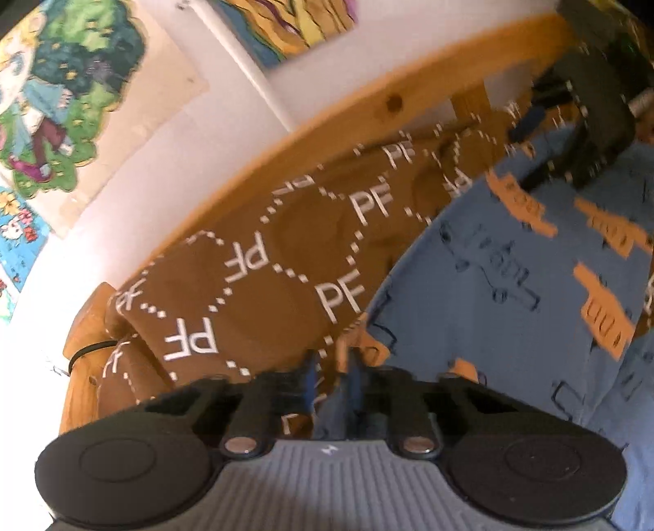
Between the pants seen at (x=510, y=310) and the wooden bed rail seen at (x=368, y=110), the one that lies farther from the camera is the wooden bed rail.
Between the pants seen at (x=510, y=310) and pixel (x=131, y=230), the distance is 380 mm.
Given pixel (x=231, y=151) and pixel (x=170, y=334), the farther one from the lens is pixel (x=231, y=151).
